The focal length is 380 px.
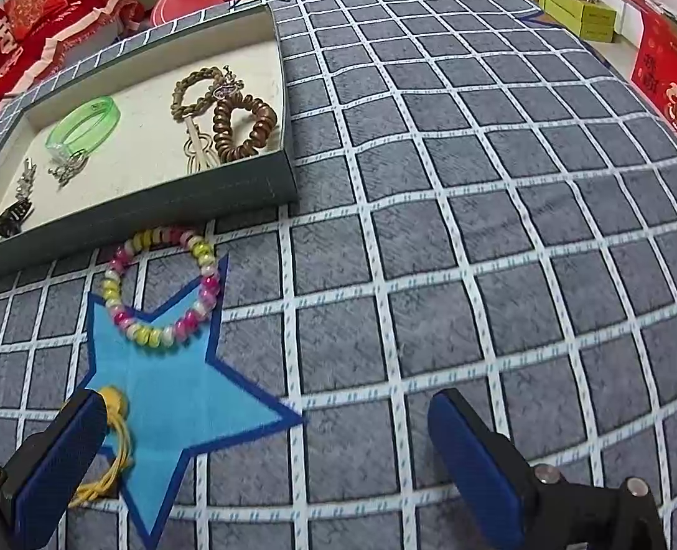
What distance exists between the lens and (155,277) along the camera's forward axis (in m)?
0.180

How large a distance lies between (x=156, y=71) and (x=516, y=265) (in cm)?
33.3

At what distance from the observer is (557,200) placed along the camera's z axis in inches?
6.81

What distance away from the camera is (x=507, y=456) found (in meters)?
0.077

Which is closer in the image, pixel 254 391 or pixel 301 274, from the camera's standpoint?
pixel 254 391

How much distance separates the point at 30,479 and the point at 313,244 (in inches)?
5.82

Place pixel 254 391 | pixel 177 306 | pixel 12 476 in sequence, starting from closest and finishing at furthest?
pixel 12 476 < pixel 254 391 < pixel 177 306

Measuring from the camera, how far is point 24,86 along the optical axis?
33.59 inches

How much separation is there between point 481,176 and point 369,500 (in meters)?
0.158

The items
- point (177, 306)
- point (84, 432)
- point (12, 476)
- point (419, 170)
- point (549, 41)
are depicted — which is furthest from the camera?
point (549, 41)

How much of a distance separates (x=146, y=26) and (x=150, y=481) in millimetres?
2599

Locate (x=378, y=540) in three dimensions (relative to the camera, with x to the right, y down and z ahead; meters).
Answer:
(0.019, 0.093, 0.113)

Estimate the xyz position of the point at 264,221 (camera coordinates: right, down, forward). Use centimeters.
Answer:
(-3.6, -2.7, 18.8)

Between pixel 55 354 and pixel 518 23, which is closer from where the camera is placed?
pixel 55 354

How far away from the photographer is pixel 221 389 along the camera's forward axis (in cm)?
14.7

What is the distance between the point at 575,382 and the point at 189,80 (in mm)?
321

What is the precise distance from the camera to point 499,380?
0.448 feet

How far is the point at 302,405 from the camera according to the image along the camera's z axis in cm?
14.2

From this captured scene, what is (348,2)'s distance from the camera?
321 millimetres

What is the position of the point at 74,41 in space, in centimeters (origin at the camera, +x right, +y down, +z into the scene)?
(-105.7, -103.0, 111.6)

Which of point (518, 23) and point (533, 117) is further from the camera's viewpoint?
point (518, 23)

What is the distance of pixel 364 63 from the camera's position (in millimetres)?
249

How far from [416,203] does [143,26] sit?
2.519 metres
